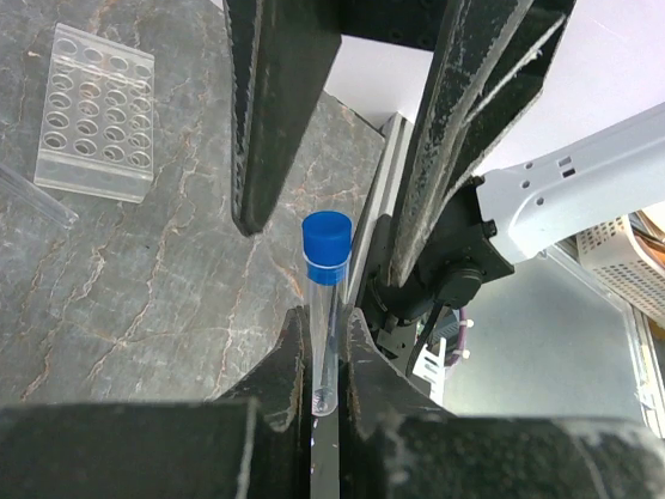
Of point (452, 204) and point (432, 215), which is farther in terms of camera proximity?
point (452, 204)

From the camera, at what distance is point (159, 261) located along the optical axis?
0.362m

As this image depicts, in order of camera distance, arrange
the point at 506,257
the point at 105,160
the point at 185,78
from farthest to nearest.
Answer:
the point at 185,78 → the point at 506,257 → the point at 105,160

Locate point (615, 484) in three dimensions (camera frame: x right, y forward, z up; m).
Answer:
(0.019, 0.030, -0.016)

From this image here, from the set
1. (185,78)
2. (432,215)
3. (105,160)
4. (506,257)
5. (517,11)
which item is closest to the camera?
(517,11)

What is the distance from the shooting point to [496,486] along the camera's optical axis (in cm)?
3.0

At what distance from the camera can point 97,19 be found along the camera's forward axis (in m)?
0.443

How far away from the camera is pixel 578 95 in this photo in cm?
59.0

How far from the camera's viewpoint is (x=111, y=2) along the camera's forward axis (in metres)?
0.465

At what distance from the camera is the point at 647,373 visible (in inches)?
28.46

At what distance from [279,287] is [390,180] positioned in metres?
0.241

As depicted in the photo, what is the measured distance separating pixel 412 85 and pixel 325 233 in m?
0.581

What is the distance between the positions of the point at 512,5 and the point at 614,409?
68.3 cm

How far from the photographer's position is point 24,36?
389 millimetres

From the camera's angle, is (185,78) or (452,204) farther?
(185,78)

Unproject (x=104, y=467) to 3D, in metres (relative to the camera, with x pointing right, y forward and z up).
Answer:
(-0.016, 0.031, -0.015)

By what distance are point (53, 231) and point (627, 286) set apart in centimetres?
81.0

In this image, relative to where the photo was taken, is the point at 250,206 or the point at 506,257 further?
the point at 506,257

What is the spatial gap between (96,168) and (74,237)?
0.052 m

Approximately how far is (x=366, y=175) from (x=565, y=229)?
0.269m

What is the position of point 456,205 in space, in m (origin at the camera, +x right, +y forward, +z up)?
(0.099, 0.375, 0.035)

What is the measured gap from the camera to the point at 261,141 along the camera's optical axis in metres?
0.114

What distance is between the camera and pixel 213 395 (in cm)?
33.4
